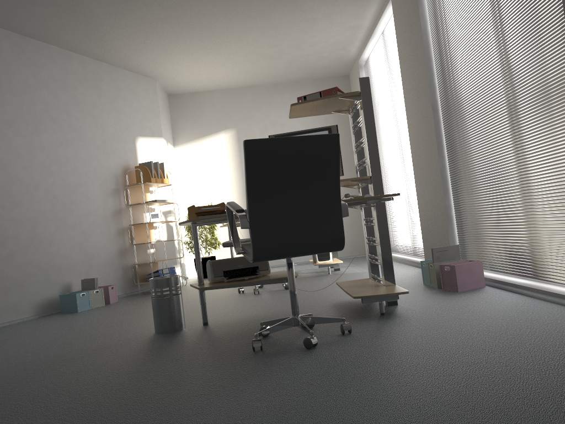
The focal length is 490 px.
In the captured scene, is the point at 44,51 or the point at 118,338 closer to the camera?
the point at 118,338

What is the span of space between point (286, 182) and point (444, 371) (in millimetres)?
1110

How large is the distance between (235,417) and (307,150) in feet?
4.22

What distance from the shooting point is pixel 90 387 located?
2.20 metres

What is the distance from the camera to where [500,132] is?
3363mm

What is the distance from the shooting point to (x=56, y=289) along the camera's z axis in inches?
206

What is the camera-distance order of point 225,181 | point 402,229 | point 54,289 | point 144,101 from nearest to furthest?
point 54,289, point 402,229, point 144,101, point 225,181

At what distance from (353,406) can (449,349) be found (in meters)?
0.72

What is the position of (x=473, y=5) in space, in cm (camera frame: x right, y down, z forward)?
(138, -149, 353)

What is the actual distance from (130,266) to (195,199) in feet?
6.52

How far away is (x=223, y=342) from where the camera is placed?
110 inches

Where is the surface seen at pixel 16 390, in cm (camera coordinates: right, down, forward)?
(-125, 84, 230)

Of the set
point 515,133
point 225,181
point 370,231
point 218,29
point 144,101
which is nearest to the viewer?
point 515,133

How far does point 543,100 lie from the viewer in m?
2.82

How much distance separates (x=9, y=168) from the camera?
194 inches

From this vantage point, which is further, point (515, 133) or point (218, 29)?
point (218, 29)

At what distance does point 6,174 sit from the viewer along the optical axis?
489 cm

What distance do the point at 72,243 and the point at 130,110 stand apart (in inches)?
82.0

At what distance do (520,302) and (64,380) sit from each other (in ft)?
8.31

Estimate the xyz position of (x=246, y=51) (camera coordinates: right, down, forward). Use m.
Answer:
(-0.48, -2.13, 6.50)

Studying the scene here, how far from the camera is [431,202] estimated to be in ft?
15.6

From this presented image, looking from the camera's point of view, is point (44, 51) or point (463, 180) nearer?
point (463, 180)

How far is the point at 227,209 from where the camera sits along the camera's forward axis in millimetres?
2768
